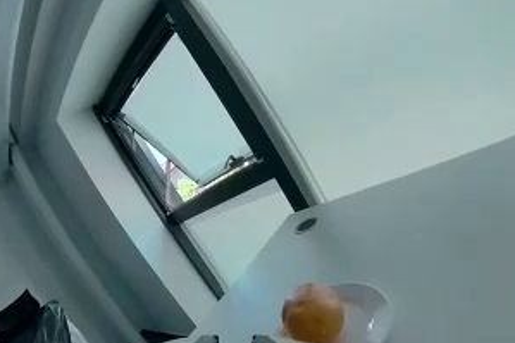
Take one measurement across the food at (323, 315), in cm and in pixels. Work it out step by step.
True span ~ 6.9 cm
Opposite edges: (283, 310), (345, 318)
Span in pixels = sqrt((345 - 283)**2 + (318 - 310)**2) = 63 px
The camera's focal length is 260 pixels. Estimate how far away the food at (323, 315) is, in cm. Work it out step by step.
Depth = focal length * true span / span in pixels = 260 * 6.9 / 63 = 28.5 cm
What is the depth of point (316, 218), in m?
0.64
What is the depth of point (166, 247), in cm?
157.7
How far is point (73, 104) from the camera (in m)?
1.32
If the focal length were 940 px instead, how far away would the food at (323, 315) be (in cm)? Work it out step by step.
Depth = focal length * true span / span in pixels = 940 * 6.9 / 63 = 103.0 cm
